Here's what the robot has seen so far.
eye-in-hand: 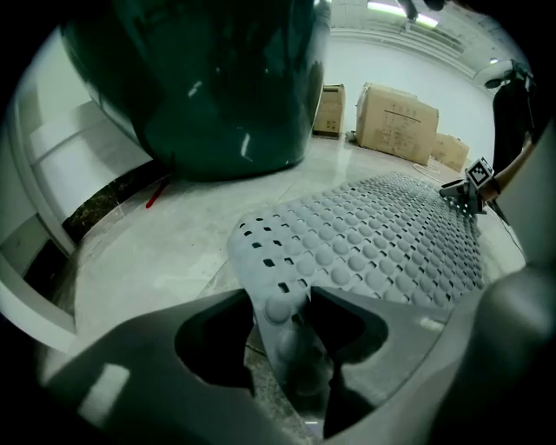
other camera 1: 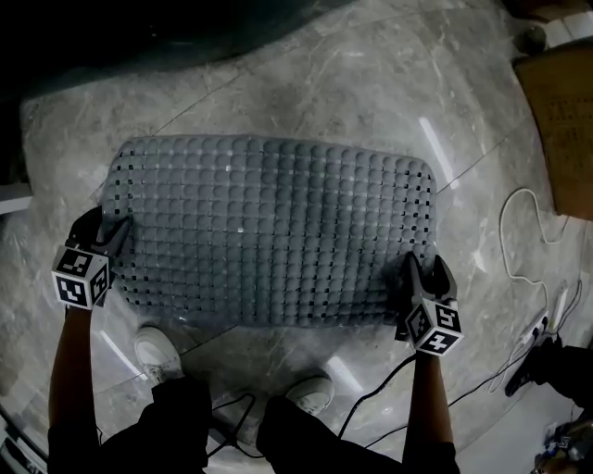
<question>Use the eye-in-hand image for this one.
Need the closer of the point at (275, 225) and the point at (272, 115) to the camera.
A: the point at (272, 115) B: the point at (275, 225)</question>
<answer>B: the point at (275, 225)</answer>
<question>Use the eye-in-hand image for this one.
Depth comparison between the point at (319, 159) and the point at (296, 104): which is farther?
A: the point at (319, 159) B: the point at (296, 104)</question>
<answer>A: the point at (319, 159)</answer>
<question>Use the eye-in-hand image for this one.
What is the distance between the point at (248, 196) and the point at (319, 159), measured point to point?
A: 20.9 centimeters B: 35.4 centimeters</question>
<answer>B: 35.4 centimeters</answer>
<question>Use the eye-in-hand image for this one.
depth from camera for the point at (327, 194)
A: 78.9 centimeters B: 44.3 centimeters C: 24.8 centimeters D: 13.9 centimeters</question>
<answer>C: 24.8 centimeters</answer>
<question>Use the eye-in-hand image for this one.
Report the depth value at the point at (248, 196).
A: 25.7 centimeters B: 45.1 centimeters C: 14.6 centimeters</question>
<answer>A: 25.7 centimeters</answer>
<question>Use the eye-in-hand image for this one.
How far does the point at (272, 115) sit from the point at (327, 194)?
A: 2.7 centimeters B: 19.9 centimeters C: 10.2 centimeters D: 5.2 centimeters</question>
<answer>B: 19.9 centimeters</answer>
